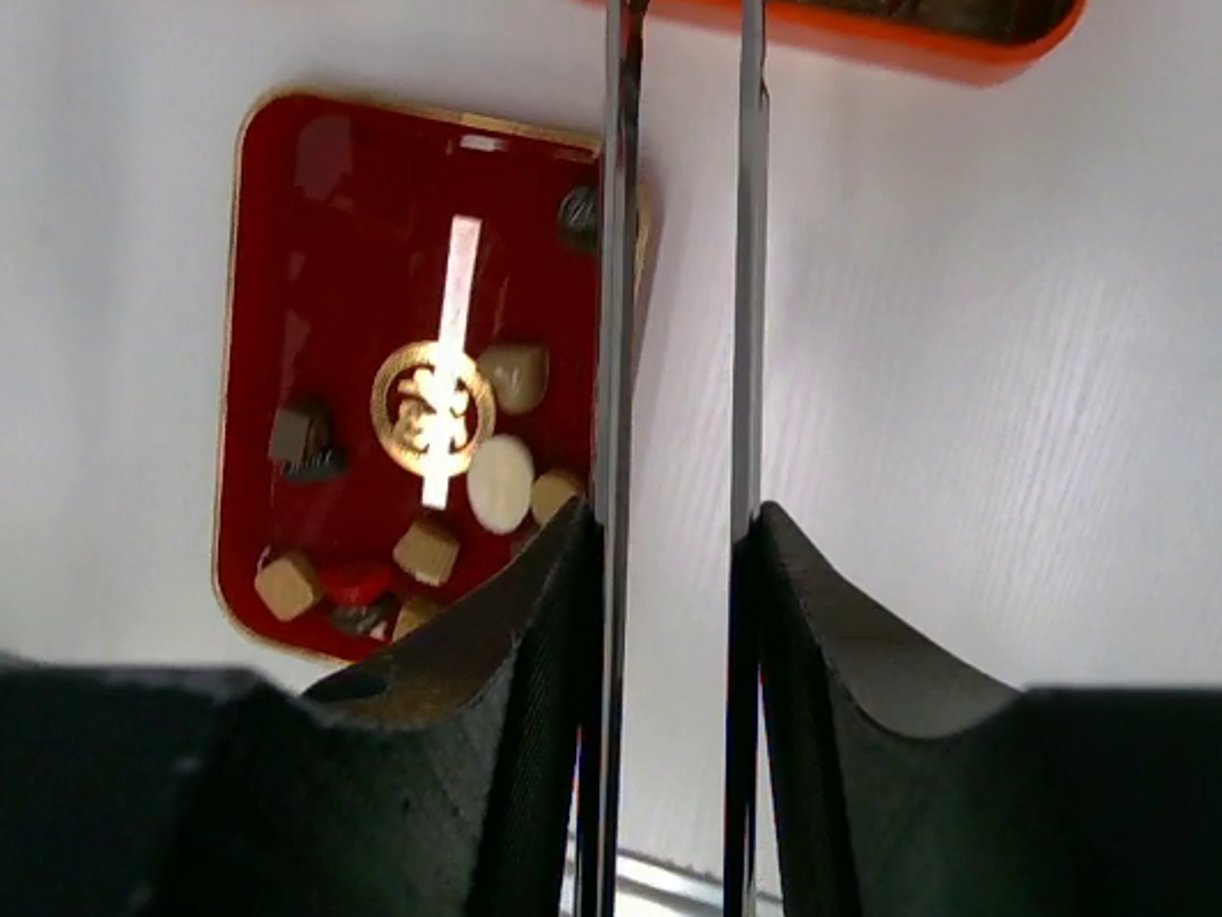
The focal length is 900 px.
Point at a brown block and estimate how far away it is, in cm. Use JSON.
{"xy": [285, 584], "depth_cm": 39.5}
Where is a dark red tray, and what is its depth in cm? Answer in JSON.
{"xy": [352, 187], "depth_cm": 35.8}
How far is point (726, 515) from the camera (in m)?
0.364
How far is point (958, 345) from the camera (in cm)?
33.2
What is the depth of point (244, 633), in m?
0.395
